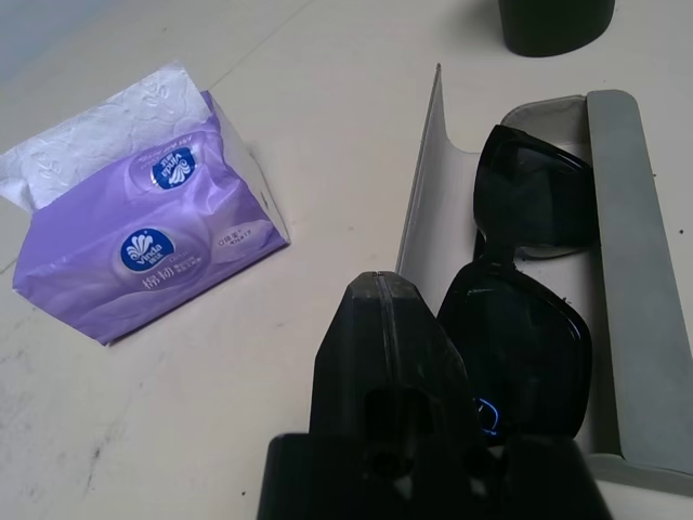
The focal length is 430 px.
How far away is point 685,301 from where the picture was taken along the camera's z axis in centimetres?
14.3

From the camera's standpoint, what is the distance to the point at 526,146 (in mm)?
183

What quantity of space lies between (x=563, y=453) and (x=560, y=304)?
0.299 feet

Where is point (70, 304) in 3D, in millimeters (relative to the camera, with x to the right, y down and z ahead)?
(-135, 21, 207)

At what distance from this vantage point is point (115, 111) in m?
0.205

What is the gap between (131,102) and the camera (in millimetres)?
205

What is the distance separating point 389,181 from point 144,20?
0.646m

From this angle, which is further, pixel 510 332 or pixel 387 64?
pixel 387 64

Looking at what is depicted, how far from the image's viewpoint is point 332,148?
0.892ft

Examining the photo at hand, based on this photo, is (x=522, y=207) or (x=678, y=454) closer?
(x=678, y=454)

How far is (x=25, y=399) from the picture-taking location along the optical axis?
0.238 meters

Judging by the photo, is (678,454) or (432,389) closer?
(432,389)

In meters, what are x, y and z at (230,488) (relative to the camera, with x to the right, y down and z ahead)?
(-0.045, 0.088, 0.164)

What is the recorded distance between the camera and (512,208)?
0.168m

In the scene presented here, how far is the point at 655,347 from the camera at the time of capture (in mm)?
116

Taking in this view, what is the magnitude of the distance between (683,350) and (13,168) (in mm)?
286

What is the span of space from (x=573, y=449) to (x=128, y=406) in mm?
207
